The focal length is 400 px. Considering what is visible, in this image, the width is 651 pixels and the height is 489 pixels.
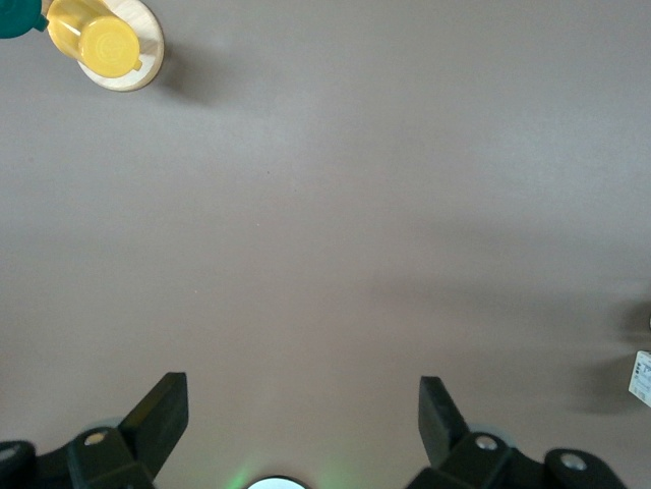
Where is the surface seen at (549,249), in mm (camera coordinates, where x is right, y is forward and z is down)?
(335, 594, 0)

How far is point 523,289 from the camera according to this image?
23.98 inches

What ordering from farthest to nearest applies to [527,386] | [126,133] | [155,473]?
[527,386] → [126,133] → [155,473]

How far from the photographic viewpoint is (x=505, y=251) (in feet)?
1.965

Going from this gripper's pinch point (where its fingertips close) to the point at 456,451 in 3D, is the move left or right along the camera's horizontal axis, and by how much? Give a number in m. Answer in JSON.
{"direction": "right", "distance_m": 0.044}

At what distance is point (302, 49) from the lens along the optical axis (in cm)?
56.1

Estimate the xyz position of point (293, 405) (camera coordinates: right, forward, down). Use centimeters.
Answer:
(-6.0, 67.2, 26.8)

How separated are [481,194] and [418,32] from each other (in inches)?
9.70

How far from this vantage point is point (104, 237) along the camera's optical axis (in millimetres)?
634

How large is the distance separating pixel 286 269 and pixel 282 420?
0.881 feet

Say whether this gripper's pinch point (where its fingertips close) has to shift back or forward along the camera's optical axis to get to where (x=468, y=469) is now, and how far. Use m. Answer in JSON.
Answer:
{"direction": "back", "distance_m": 0.070}

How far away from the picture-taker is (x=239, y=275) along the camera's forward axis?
0.633 meters

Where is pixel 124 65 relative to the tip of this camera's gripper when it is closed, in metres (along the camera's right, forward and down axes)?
(-0.228, 0.292, -0.276)

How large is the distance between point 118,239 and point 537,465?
0.664 meters

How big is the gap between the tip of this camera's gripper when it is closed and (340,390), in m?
0.527

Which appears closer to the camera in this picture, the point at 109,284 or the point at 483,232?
the point at 483,232

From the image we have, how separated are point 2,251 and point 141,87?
1.197 feet

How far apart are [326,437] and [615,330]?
0.501 m

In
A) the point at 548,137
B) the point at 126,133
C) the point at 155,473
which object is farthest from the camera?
the point at 126,133

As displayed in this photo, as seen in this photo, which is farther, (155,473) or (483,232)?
(483,232)

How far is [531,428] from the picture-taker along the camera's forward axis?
65.4 cm

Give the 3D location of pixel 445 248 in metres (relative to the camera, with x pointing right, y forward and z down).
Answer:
(0.178, 0.604, -0.001)

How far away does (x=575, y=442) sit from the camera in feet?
2.147

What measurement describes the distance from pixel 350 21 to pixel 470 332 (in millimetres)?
498

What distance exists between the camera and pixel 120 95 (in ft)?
1.931

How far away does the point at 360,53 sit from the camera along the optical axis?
55.7 centimetres

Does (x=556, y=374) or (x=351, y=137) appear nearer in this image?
(x=351, y=137)
